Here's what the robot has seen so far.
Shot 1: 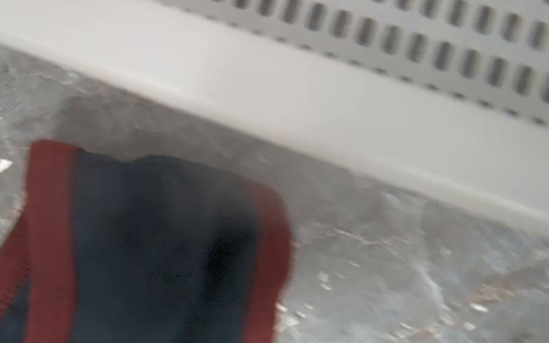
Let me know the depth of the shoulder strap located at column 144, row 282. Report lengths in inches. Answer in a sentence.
In this image, the depth of the shoulder strap located at column 144, row 282 is roughly 6.0 inches.
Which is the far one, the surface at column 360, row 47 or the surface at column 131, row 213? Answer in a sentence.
Of the surface at column 360, row 47 and the surface at column 131, row 213, the one farther from the camera is the surface at column 360, row 47.
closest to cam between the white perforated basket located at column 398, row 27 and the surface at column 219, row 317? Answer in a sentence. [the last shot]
Between the white perforated basket located at column 398, row 27 and the surface at column 219, row 317, the lens is nearest to the surface at column 219, row 317.
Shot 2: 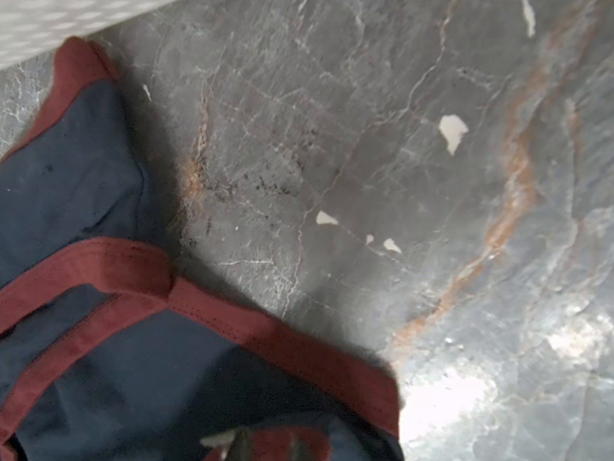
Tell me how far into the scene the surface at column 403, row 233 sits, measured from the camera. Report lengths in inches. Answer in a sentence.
The distance between the lens and the surface at column 403, row 233 is 5.1 inches.
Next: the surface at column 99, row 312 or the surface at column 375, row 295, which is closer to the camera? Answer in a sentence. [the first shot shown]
Of the surface at column 99, row 312 and the surface at column 375, row 295, the one in front from the camera's view is the surface at column 99, row 312.
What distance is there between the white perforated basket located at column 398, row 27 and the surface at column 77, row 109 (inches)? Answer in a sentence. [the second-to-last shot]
The straight-line distance between the white perforated basket located at column 398, row 27 and the surface at column 77, row 109 is 5.1 inches.
